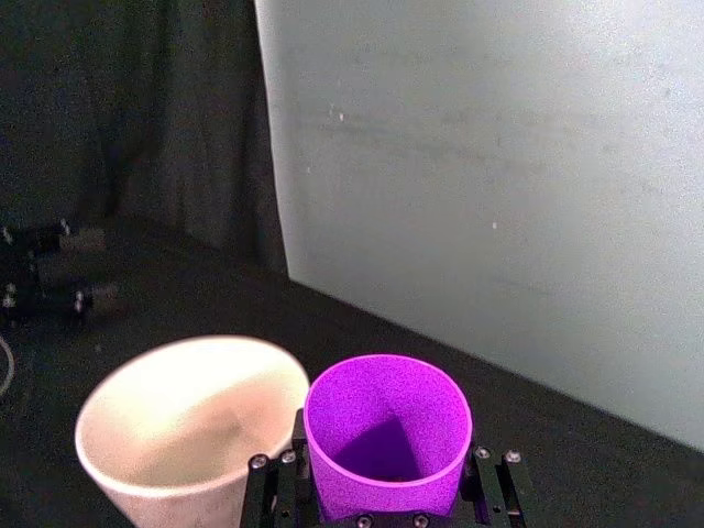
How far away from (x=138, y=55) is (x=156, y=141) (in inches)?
5.95

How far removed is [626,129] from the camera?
54.6cm

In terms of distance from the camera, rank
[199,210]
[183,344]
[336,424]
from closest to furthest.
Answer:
1. [336,424]
2. [183,344]
3. [199,210]

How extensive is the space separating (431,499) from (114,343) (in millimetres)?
431

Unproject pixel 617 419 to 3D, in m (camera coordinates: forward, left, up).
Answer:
(0.361, -0.224, -0.131)

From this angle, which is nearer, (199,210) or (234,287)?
(234,287)

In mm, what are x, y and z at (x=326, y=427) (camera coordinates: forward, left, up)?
(155, 9, -58)

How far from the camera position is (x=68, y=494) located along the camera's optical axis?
292 millimetres

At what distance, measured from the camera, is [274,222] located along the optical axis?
2.922ft

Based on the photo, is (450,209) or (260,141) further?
(260,141)

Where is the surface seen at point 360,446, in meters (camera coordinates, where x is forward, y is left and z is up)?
(0.164, -0.003, -0.069)

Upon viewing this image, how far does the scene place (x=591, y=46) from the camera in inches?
21.39

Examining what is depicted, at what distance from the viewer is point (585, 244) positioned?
618mm

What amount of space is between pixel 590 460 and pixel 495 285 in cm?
41.9

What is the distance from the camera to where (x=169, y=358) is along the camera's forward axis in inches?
12.07

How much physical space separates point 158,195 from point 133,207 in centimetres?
5.5

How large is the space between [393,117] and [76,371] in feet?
1.96

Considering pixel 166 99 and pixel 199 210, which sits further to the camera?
pixel 199 210

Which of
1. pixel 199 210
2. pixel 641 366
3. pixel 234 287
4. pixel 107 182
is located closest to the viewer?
pixel 234 287

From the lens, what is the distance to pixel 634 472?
318 millimetres

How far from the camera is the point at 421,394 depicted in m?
0.15

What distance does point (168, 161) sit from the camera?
0.86m

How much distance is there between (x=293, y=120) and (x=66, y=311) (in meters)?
0.67
